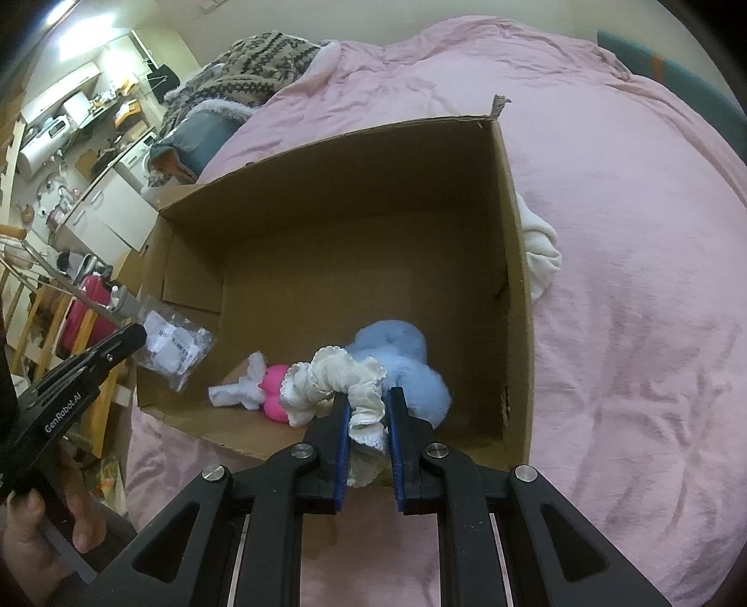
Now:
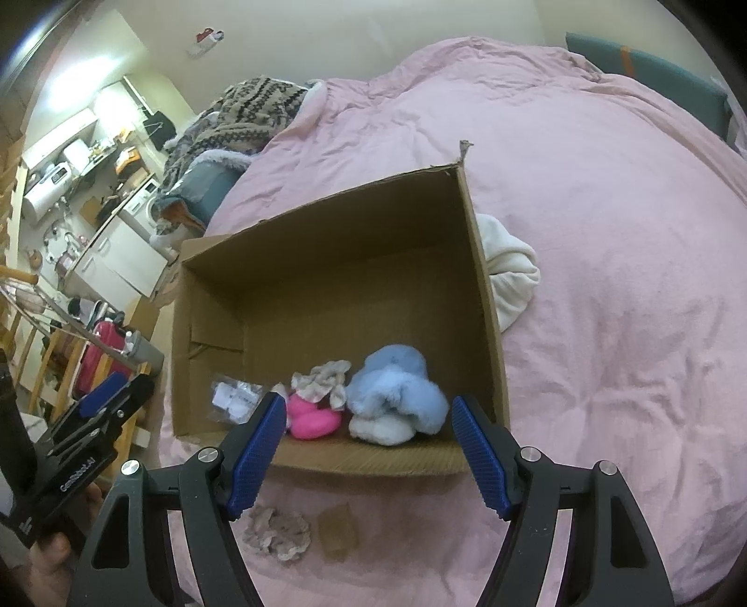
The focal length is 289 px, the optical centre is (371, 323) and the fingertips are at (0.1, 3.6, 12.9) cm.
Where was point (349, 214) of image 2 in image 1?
[356, 161]
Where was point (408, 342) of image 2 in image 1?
[407, 319]
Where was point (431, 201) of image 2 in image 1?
[456, 155]
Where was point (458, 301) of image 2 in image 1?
[469, 277]
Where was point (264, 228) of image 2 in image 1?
[251, 172]
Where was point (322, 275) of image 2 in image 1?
[315, 233]
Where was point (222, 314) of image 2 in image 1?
[200, 270]
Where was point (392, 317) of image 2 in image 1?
[392, 288]
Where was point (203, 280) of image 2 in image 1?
[181, 232]
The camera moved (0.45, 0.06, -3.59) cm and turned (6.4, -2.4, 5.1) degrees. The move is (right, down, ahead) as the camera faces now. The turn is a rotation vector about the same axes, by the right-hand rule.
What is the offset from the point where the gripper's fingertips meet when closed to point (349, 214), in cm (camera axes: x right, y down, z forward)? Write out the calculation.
Same point in image 1: (356, 161)
Lens distortion: too large to triangulate
Depth by eye ≈ 20.9 cm
Right of the camera ≈ -1.6 cm
Down from the camera ≈ -8.4 cm
From the fingertips = (right, down, depth) - fingertips = (-1.6, -8.4, 20.9) - (0.1, 3.6, 12.9) = (-1.7, -12.0, 8.0) cm
Would the fingertips close on that exact spot? no
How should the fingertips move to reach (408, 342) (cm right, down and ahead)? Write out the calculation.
Same point in image 1: (407, 319)
Lens distortion: small
With the camera's turn undone = (407, 319) rotated by (-6.4, 2.4, -5.1) degrees = (420, 348)
Disparity in x = 420 - 408 = 12 px
Pixels from centre = 420 - 371 = 49 px
Depth = (focal length * move right - pixels from centre * move ahead) / disparity = (289 * 0.45 - 49 * (-3.59)) / 12 = (130.05 - (-175.91)) / 12 = 305.96 / 12 = 25.5 cm
Right of the camera = (x - centre x) * depth / focal length = (408 - 371) * 25.5 / 289 = 3.3 cm
Down from the camera = (y - centre y) * depth / focal length = (342 - 323) * 25.5 / 289 = 1.7 cm
From the fingertips = (right, down, depth) - fingertips = (3.3, 1.7, 25.5) - (0.1, 3.6, 12.9) = (3.2, -1.9, 12.6) cm
Would the fingertips close on that exact spot? no
